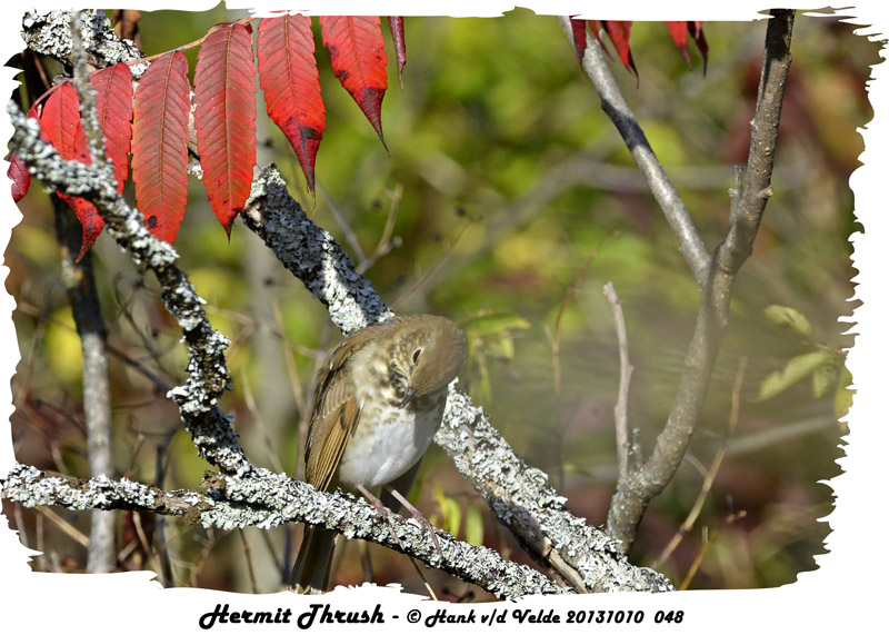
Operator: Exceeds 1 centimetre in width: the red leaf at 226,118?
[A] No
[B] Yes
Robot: [B]
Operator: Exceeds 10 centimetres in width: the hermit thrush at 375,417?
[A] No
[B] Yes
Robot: [A]
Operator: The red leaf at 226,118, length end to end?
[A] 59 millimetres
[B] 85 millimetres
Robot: [B]
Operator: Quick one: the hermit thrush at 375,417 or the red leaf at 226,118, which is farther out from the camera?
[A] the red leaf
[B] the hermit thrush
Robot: [B]
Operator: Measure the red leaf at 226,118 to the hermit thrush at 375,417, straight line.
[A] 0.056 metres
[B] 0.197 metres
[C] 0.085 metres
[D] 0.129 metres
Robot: [B]
